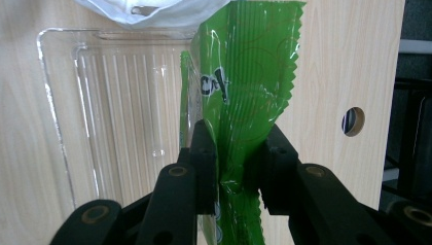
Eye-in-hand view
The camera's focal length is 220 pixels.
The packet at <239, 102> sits 0.065 meters from the camera.
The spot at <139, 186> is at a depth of 0.275 meters.
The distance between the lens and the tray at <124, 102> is 0.251 meters.
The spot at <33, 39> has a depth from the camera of 0.215 meters.
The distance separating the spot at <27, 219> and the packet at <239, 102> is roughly 0.298 meters.
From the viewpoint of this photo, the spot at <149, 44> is 0.248 meters away.
